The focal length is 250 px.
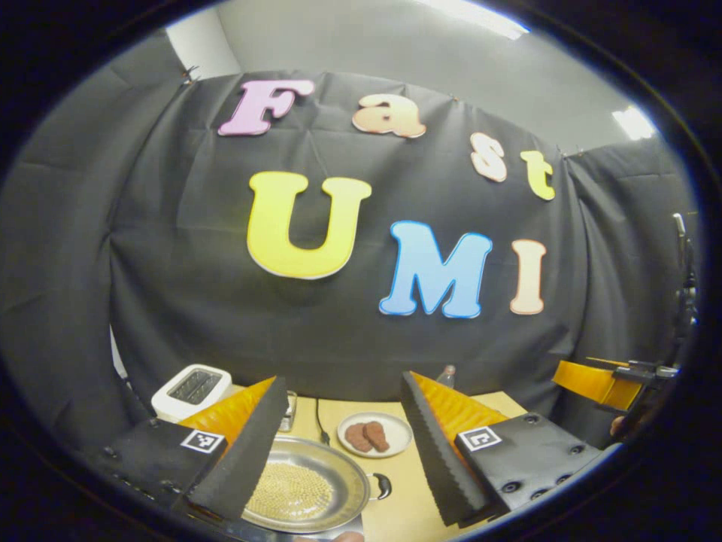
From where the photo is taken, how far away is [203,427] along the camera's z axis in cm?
6.4

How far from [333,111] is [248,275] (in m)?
0.75

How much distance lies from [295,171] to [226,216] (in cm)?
26.0

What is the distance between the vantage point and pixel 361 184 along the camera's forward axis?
2.236ft

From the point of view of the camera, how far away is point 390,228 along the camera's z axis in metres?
0.69

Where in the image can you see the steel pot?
(302, 493)

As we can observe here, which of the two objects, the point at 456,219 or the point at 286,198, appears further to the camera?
the point at 456,219

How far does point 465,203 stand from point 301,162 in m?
0.57

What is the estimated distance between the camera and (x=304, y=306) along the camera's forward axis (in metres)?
0.64

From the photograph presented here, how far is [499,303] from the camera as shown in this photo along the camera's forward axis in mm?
737

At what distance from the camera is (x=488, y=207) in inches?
30.37

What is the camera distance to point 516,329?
29.45 inches

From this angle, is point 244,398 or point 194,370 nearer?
point 244,398

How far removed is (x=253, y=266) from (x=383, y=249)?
0.37 m

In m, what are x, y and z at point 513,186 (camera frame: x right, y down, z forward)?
(0.658, -0.406, 0.814)

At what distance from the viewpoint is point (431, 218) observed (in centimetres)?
71.9

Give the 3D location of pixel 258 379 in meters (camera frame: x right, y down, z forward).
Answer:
(-0.316, 0.388, 0.635)

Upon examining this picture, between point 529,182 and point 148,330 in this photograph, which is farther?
point 529,182

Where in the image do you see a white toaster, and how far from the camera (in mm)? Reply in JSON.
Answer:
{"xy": [191, 385], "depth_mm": 399}
